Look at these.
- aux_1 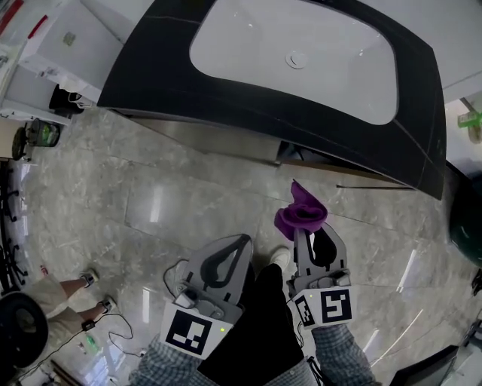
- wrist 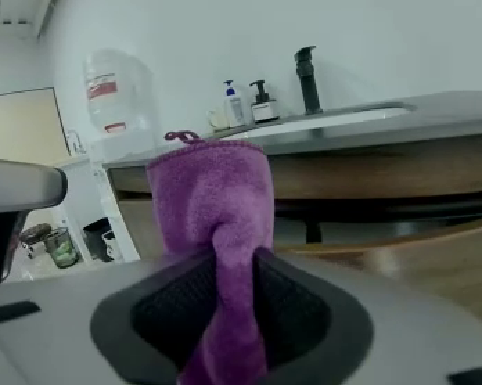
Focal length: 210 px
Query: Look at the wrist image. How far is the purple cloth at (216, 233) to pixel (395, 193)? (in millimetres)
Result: 170 mm
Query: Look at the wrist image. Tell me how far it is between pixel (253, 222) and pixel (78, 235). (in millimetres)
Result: 1865 mm
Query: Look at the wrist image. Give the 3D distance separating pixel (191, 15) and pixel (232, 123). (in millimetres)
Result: 509 mm
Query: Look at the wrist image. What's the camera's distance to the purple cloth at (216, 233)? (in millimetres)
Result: 106 mm
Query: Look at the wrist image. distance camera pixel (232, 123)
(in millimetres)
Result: 715 mm
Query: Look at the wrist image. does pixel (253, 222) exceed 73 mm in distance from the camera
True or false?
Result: True
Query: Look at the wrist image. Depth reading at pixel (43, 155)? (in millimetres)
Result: 2100 mm
